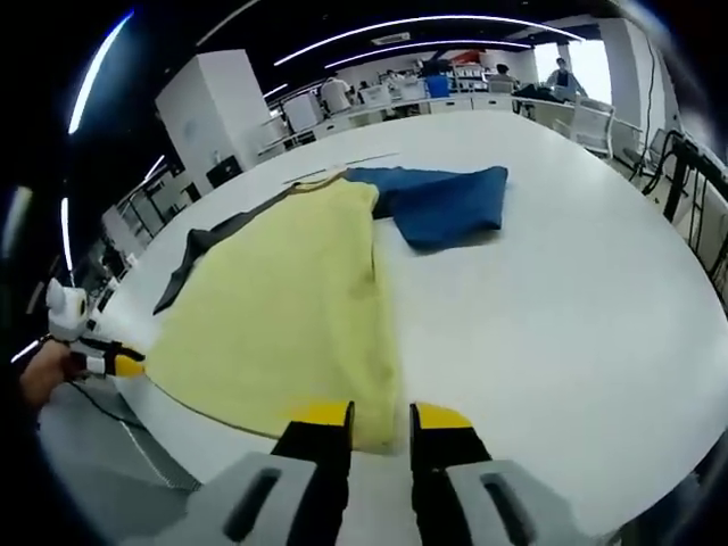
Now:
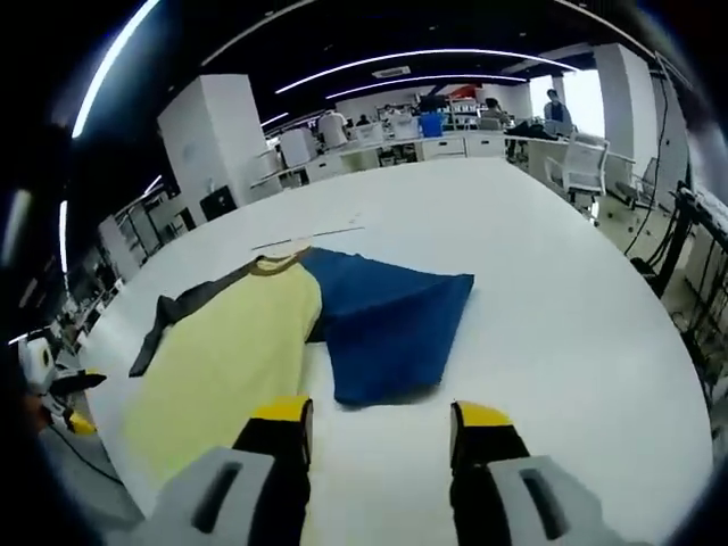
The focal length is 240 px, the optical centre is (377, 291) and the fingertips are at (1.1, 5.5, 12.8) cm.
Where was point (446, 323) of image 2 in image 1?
[495, 190]
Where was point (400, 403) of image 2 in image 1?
[469, 242]
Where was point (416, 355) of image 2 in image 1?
[477, 206]
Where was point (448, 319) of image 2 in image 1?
[495, 188]
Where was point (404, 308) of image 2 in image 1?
[457, 181]
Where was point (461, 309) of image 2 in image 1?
[503, 186]
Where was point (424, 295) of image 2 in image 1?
[471, 174]
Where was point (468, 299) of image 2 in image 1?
[505, 186]
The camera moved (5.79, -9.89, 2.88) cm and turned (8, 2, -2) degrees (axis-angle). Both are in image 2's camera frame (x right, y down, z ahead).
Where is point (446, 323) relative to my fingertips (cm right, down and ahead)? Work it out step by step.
Same point in image 1: (495, 190)
Lens distortion: too large to triangulate
Estimated depth ≈ 20.2 cm
Right of the camera ≈ 6.0 cm
Down from the camera ≈ 2.8 cm
From the fingertips = (right, down, depth) - fingertips = (6.0, 2.8, 20.2) - (1.1, 5.5, 12.8) = (4.9, -2.7, 7.4) cm
Between the fingers? no
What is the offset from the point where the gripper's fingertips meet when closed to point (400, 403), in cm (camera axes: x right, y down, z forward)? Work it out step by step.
Same point in image 1: (469, 242)
Lens distortion: too large to triangulate
Estimated depth ≈ 17.2 cm
Right of the camera ≈ 1.8 cm
Down from the camera ≈ 8.7 cm
From the fingertips = (right, down, depth) - fingertips = (1.8, 8.7, 17.2) - (1.1, 5.5, 12.8) = (0.7, 3.2, 4.4) cm
Between the fingers? no
